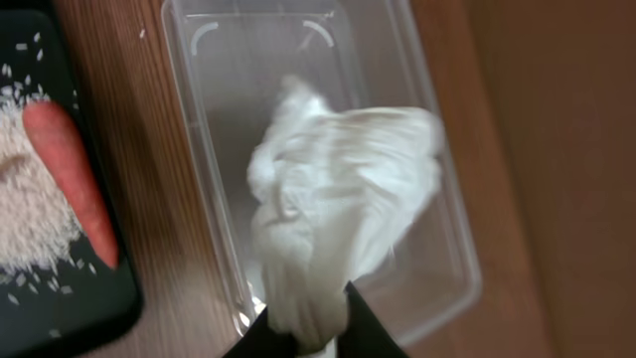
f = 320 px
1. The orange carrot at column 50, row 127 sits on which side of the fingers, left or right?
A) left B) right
A) left
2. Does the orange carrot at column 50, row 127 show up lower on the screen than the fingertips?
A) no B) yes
A) no
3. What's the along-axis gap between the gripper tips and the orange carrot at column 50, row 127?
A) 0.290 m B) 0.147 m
B) 0.147 m
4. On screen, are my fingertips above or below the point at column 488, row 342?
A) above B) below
A) above
